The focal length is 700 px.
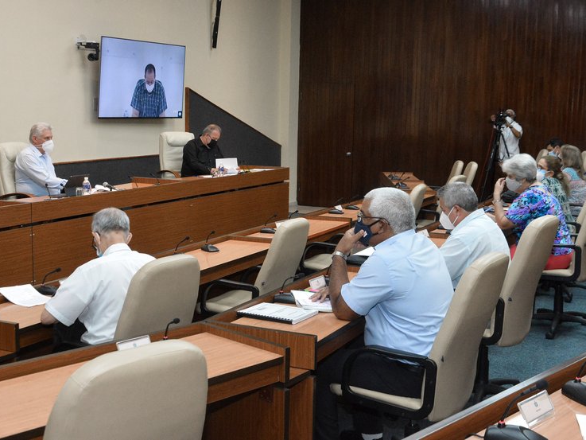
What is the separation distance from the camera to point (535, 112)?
11.0 m

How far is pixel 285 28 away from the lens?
11994 mm

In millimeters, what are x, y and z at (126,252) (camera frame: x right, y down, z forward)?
(-767, 151, 3223)

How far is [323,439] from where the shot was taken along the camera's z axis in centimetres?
297

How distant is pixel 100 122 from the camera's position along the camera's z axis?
8254 mm

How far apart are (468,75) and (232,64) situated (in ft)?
12.5

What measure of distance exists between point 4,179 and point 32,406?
14.3ft

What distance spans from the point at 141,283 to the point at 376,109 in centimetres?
948

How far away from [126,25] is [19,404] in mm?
7148

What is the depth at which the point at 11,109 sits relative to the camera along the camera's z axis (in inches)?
279

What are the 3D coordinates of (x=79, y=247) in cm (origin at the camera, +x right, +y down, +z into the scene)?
(-157, 20, 514)

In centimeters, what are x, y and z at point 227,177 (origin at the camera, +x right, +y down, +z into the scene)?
(-66, -42, 700)

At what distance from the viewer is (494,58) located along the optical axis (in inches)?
436

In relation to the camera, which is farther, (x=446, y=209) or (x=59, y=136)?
(x=59, y=136)

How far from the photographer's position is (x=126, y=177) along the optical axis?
864 cm

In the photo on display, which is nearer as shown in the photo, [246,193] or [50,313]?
[50,313]

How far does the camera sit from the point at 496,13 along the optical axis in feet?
36.0

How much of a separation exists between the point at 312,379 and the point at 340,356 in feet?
1.31

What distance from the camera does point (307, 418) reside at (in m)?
2.71

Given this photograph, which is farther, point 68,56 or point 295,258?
point 68,56

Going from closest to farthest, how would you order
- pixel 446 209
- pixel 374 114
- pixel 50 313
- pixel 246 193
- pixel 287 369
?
pixel 287 369
pixel 50 313
pixel 446 209
pixel 246 193
pixel 374 114

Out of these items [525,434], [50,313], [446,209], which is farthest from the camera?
[446,209]

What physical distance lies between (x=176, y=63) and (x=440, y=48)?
4.53m
